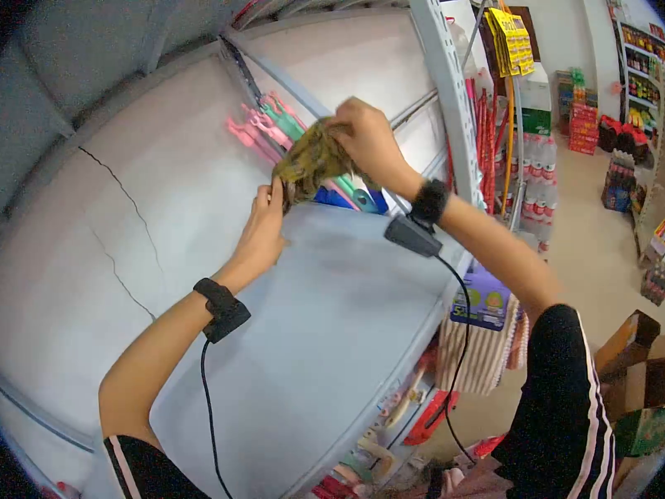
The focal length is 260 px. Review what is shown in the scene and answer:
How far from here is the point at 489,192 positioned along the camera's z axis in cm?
114.6

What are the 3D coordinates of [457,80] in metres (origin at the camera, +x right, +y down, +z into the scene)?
(0.154, -0.212, 0.239)

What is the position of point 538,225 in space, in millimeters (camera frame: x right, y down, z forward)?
(1454, -165, 1360)

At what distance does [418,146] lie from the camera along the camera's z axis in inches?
48.74

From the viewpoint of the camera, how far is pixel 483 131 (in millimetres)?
1121

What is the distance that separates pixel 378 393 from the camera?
28.2 cm

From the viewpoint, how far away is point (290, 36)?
2.611 feet

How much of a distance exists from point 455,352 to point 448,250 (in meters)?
0.245

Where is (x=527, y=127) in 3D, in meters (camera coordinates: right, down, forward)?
(1.151, -0.724, 1.049)

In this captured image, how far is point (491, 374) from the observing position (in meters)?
0.415

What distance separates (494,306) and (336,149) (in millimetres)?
388

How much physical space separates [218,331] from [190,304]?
61mm

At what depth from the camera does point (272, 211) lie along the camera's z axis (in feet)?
1.143

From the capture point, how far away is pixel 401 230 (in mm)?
294

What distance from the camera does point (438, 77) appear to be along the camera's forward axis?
0.240 meters

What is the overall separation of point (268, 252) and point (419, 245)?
0.192m
